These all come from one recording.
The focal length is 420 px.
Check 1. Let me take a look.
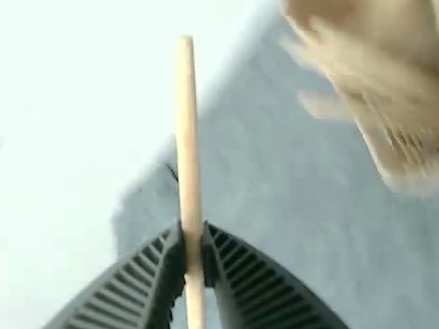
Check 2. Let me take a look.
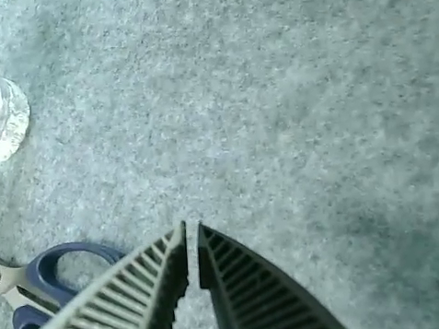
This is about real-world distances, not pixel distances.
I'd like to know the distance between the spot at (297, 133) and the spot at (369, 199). Around 0.036 metres.
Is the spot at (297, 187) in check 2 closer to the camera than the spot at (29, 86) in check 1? Yes.
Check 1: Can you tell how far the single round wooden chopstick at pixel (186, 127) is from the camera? Around 0.116 metres.
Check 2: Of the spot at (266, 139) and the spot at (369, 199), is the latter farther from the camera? No.
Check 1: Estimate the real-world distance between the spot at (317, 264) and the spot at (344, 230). Around 0.038 metres.
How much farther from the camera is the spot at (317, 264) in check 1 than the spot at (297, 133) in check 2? 0.203 metres.
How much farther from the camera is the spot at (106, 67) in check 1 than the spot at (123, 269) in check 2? 0.368 metres.
